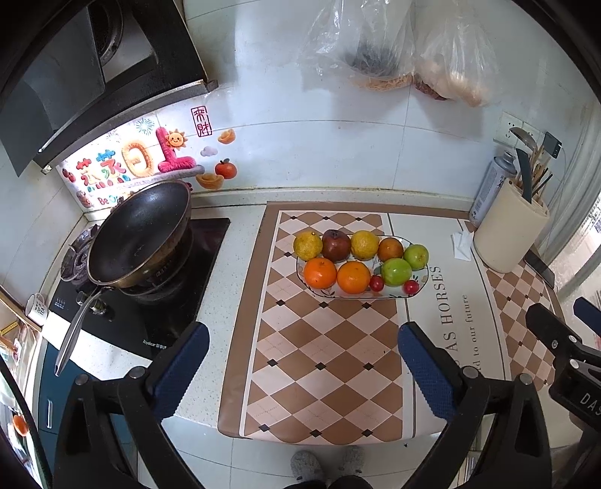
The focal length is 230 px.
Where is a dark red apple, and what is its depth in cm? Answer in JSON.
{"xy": [337, 243], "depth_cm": 44.3}
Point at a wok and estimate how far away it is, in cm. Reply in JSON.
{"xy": [136, 240], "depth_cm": 48.7}
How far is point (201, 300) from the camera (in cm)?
45.1
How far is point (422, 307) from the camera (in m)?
0.41
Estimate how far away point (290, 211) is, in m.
0.61
